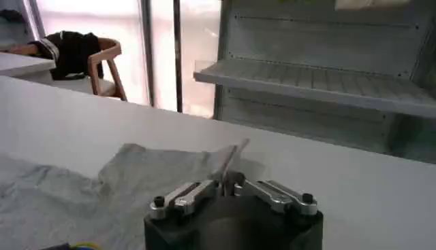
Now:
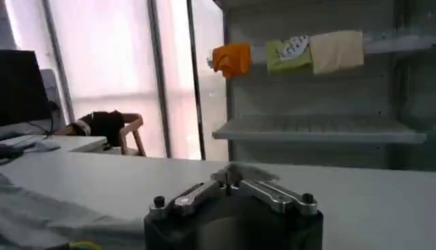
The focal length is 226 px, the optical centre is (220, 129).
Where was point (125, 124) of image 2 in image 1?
[101, 51]
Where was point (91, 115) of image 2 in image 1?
[60, 34]
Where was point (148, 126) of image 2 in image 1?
[127, 56]
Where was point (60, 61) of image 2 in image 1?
out of view
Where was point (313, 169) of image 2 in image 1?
[310, 146]
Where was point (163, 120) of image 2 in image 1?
[146, 52]
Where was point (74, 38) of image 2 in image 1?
out of view
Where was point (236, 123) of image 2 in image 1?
[226, 64]
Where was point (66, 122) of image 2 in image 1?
[36, 40]
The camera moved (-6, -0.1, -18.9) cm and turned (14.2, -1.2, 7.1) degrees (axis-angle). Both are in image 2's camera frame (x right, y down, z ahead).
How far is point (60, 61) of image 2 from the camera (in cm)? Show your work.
Same point in image 1: out of view, so can't triangulate
Depth ≈ 230.9 cm
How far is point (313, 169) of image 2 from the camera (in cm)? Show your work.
Same point in image 1: (310, 146)
Lens distortion: small
Corrected for the turn = (310, 146) rotated by (-14.2, 1.2, -7.1) degrees = (325, 192)
Shift in y = 192 - 169 = 23 px
Pixels from centre = 192 - 129 = 63 px
Depth = (focal length × move down - pixels from centre × move ahead) / shift = (226 × (-0.1) - 63 × (-18.9)) / 23 = (-22.6 - (-1190.7)) / 23 = 1168.1 / 23 = 50.8 cm
